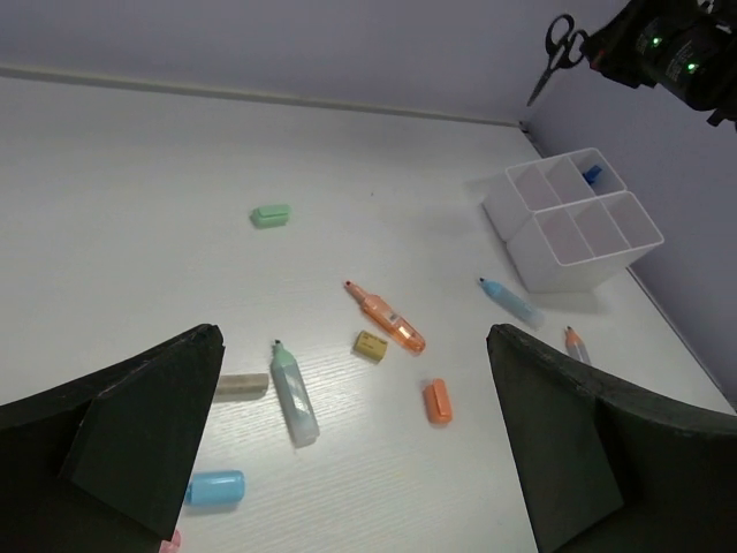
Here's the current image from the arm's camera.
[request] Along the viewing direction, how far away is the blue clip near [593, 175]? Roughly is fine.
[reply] ~69 cm
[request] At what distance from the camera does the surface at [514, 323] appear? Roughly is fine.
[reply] ~60 cm
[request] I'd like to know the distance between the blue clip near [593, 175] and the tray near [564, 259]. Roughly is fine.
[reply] ~16 cm
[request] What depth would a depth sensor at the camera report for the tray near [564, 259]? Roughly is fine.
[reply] ~64 cm
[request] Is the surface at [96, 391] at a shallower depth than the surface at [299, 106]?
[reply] yes
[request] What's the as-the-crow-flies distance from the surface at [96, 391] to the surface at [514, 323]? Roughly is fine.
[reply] ~57 cm
